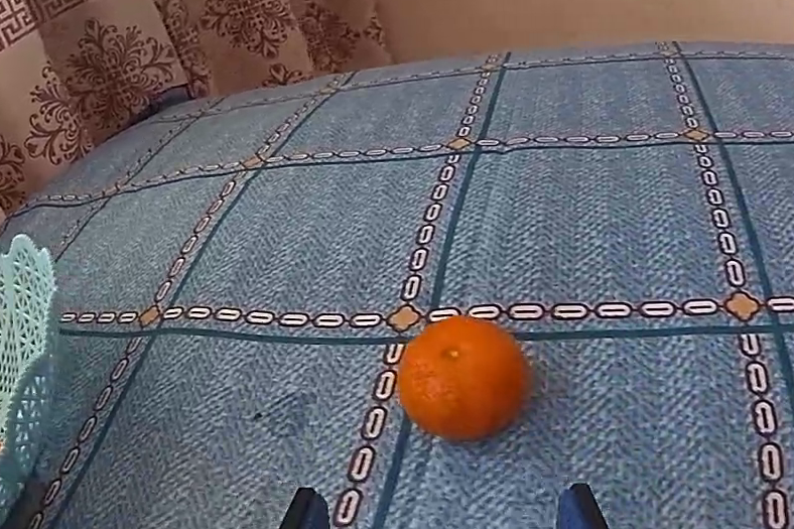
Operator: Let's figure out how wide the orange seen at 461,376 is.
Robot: Measured across, the orange seen at 461,376 comes to 0.039 meters.
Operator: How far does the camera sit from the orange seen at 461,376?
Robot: The estimated depth of the orange seen at 461,376 from the camera is 0.177 meters.
